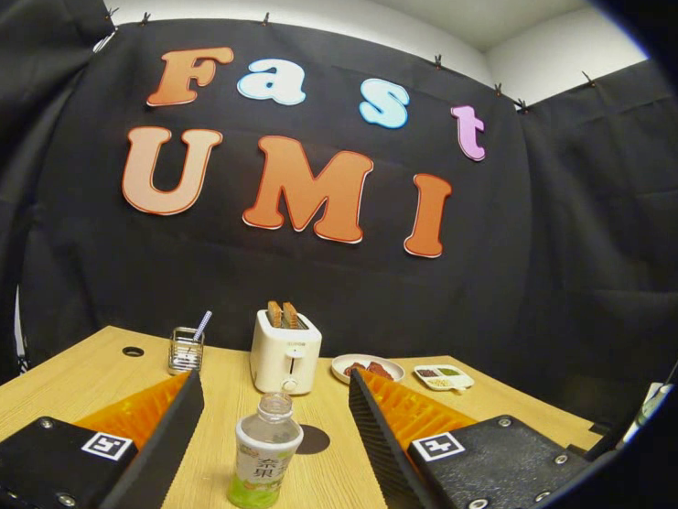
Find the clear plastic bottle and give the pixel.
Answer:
(265,452)

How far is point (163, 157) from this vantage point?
0.717 m

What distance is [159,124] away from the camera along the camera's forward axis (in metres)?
0.714

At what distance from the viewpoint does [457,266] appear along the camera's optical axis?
3.385 ft

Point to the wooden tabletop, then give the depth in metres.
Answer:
(71, 390), 0.306 metres

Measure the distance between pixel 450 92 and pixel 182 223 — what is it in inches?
50.43

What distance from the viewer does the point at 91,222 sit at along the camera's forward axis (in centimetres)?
64.4

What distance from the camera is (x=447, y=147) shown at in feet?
3.443

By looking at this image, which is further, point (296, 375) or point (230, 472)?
point (296, 375)

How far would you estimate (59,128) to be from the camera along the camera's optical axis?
1.887 feet

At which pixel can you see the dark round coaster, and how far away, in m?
(314, 438), 0.403 m

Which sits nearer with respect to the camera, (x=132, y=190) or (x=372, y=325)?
(x=132, y=190)

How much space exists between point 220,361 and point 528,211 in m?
1.418

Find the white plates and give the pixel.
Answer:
(367, 368)

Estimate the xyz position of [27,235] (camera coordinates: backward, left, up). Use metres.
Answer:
(-0.538, 0.933, 0.064)

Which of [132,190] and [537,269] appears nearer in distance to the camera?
[132,190]

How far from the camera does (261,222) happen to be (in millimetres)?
791

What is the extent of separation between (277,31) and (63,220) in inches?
45.17

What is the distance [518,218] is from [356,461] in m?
1.253

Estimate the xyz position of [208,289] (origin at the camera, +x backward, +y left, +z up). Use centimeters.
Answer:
(-75.2, 35.0, -11.2)

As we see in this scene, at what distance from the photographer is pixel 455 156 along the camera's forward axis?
1.060 m
